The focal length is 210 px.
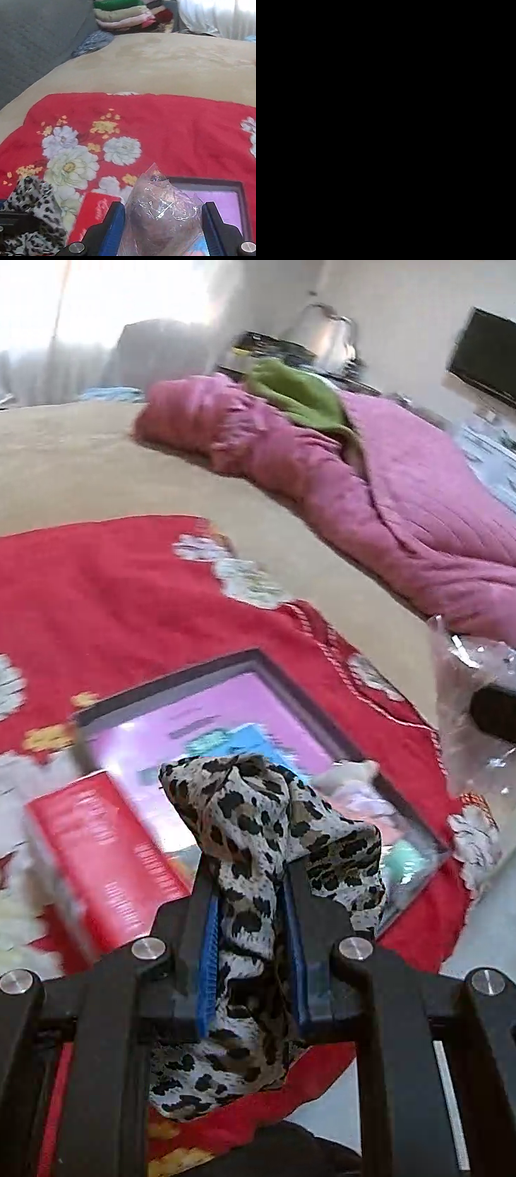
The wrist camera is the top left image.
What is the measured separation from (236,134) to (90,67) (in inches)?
34.98

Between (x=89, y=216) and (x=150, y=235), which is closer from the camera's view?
(x=150, y=235)

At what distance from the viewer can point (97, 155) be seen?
0.560 metres

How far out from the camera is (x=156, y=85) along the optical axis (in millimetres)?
859

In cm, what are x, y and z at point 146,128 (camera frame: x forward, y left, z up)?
(61.9, -5.4, -0.3)

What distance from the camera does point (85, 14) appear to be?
5.266ft

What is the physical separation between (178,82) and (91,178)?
575 millimetres

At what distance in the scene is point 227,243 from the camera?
71 mm

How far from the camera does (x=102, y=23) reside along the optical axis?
182.8 centimetres

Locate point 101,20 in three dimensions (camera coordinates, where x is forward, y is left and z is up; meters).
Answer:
(1.826, 0.290, 1.027)

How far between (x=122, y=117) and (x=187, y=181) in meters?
0.324

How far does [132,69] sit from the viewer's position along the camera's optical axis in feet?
3.428

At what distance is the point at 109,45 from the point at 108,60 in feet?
1.314

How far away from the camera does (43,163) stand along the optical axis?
572 millimetres

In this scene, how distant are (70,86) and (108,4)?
1.268 metres

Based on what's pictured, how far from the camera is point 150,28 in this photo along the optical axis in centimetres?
184.2

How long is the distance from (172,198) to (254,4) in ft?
9.663

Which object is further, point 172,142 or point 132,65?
point 132,65

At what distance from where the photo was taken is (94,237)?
8.4 centimetres

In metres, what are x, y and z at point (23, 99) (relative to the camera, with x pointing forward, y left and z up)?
(0.942, 0.517, 0.148)

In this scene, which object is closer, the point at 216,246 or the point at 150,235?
the point at 216,246

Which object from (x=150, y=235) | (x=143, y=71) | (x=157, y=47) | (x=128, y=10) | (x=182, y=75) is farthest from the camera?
(x=128, y=10)

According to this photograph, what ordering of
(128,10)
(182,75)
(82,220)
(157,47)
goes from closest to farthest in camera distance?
(82,220), (182,75), (157,47), (128,10)
